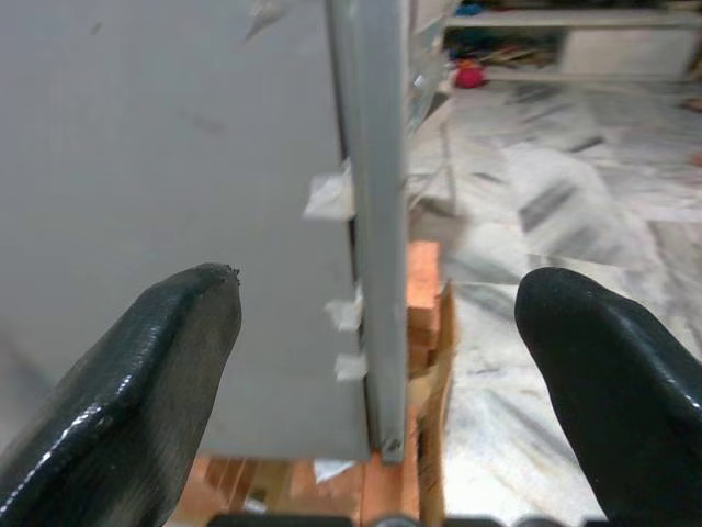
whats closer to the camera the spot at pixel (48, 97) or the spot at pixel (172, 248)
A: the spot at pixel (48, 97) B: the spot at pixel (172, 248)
A
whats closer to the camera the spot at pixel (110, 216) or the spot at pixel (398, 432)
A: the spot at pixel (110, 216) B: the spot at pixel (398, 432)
A
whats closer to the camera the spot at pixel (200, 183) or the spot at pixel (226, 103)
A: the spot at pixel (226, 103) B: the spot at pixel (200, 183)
A
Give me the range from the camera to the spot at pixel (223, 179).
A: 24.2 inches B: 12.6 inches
B
